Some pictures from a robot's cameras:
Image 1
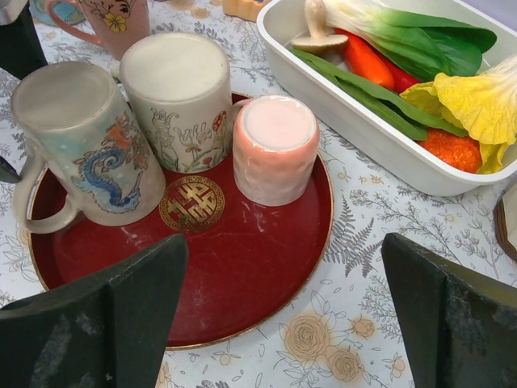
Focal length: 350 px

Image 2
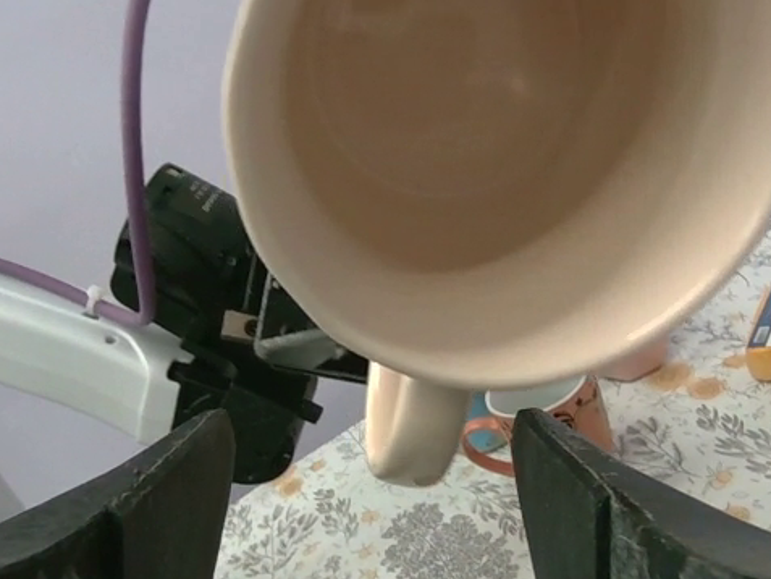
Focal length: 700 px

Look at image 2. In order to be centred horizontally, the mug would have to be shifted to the left.
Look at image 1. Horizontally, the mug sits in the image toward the left.
